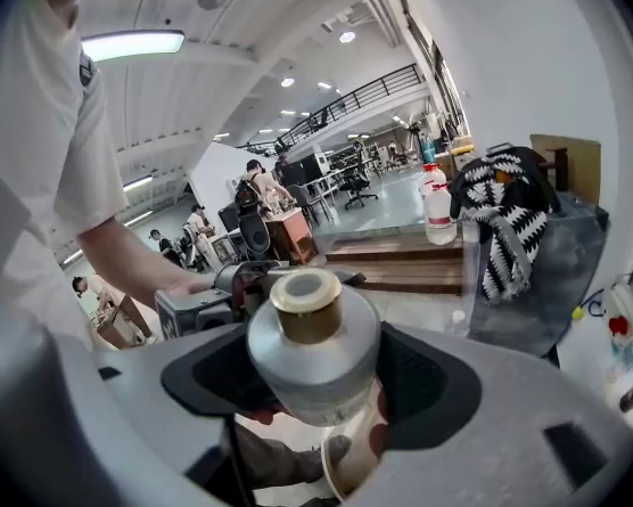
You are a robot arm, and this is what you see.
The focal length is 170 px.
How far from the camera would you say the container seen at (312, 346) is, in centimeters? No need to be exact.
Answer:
Around 6 centimeters.
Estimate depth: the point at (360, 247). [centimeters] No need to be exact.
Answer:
The depth is 202 centimeters.
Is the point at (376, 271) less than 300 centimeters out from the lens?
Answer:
Yes
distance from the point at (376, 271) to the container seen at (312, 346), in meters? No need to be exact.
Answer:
Around 1.72 meters.
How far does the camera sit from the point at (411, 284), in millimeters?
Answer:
About 1332 millimeters from the camera.
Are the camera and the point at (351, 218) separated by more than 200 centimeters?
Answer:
Yes
